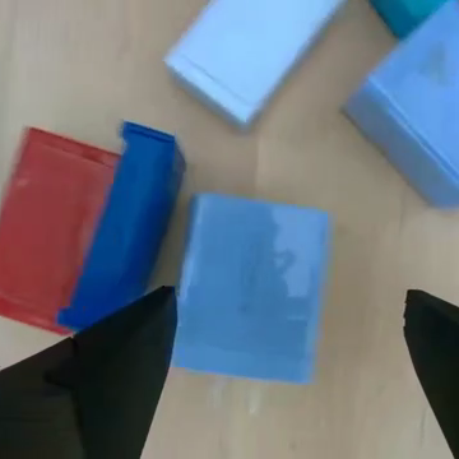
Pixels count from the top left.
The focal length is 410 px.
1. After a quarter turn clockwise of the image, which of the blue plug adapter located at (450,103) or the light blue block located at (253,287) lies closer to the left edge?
The light blue block.
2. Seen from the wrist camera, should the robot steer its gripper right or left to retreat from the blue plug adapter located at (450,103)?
Left.
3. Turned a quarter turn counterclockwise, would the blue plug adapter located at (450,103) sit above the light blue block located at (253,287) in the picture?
Yes.
